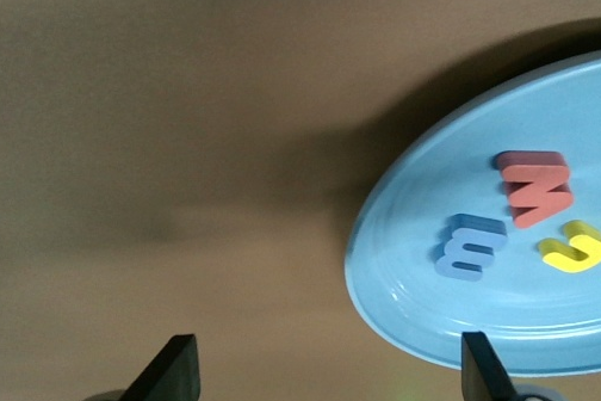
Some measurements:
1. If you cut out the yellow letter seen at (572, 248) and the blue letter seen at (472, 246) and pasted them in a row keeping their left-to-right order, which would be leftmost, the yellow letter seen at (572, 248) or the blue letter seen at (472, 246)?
the blue letter
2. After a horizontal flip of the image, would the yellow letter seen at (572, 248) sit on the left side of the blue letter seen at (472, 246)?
yes
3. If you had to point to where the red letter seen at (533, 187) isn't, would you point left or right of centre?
left
